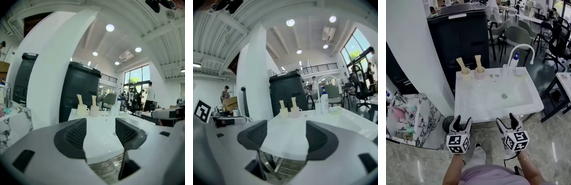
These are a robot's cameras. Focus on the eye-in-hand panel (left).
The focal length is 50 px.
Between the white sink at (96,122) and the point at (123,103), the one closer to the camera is the white sink at (96,122).
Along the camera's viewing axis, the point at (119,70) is 20.3 ft out.
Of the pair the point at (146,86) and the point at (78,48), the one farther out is the point at (78,48).
